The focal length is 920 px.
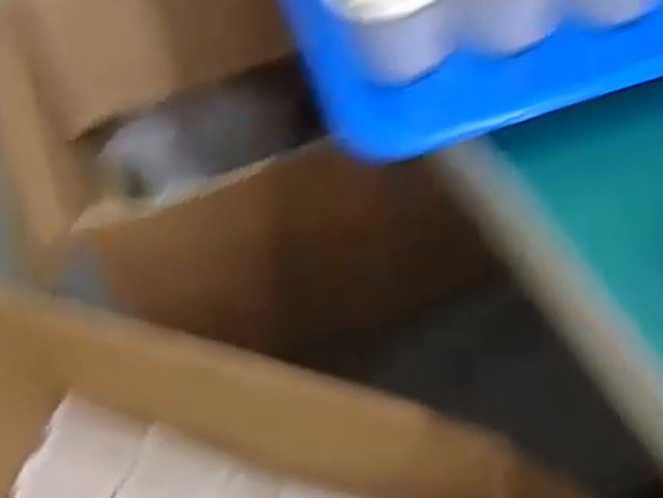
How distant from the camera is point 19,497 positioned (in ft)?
3.06

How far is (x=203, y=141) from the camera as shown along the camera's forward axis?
117.6cm

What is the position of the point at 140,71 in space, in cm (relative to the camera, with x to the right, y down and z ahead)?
(-21.8, -20.3, 107.1)

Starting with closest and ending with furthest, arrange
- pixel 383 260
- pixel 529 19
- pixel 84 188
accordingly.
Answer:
1. pixel 529 19
2. pixel 383 260
3. pixel 84 188

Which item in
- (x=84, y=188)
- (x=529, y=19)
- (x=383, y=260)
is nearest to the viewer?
(x=529, y=19)

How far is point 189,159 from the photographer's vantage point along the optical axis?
3.858 feet

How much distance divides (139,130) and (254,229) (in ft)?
1.00

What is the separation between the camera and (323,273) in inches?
35.81

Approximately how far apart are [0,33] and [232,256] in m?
0.32

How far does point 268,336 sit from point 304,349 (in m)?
0.04

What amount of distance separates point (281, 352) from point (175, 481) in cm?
16.0

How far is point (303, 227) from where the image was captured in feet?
2.93

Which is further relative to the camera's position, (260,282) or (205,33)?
(205,33)

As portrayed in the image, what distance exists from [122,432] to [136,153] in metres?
0.35

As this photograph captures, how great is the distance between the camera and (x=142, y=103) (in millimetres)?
1085

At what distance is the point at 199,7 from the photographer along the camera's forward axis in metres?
1.08

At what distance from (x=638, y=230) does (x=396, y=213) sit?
30.7 centimetres

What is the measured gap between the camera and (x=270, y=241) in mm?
902

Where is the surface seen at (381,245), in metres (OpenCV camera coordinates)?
(0.049, -0.004, 0.888)

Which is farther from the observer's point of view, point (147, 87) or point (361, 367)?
point (147, 87)

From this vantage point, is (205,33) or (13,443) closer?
(13,443)

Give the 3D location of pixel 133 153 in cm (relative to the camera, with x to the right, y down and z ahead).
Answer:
(-24.0, -11.6, 113.6)

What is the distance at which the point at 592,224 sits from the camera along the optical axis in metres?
0.61
